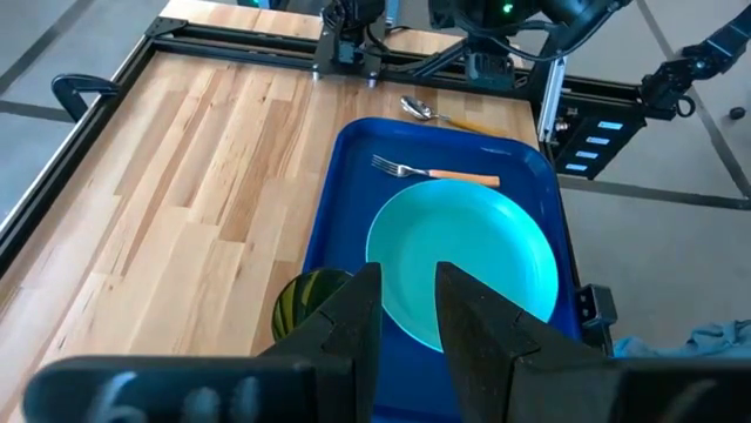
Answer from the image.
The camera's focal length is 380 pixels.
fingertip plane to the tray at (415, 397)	243 mm
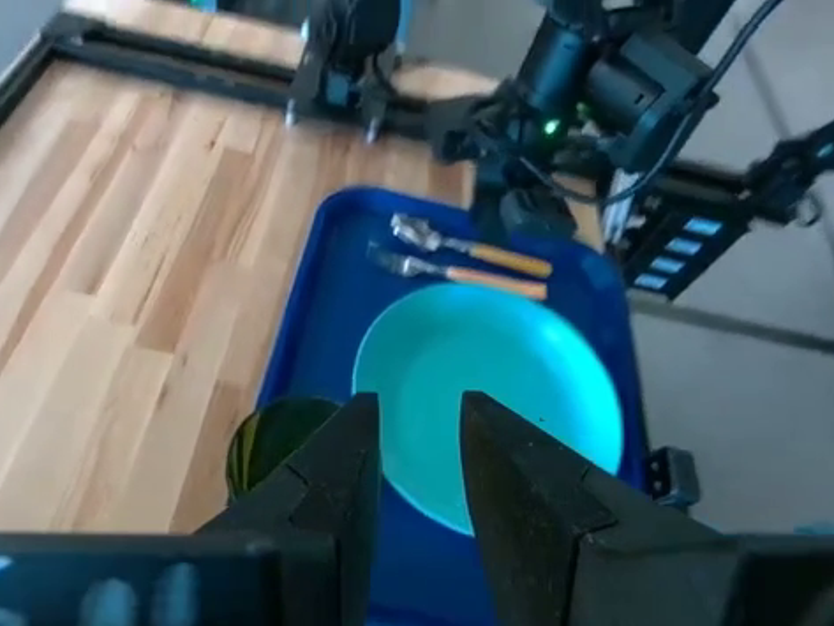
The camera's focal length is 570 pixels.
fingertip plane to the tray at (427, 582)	265 mm
